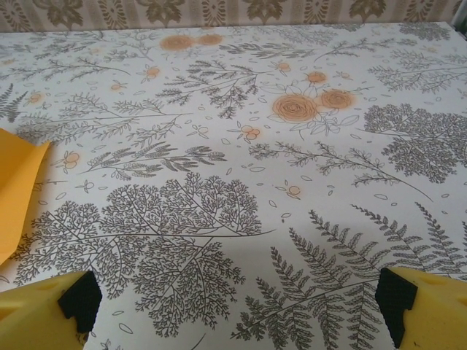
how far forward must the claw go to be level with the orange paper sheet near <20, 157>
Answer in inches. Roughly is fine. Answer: 5 in
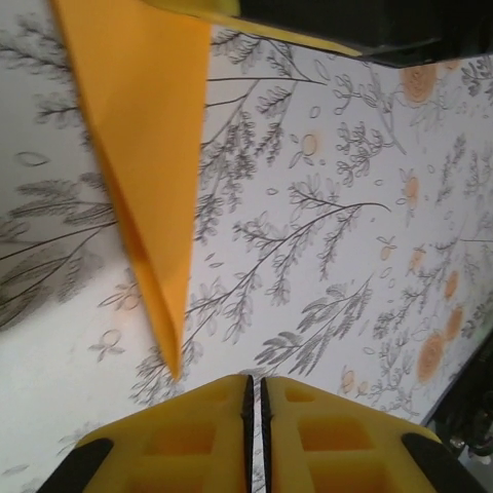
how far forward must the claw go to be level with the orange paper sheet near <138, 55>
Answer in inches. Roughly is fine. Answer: 2 in
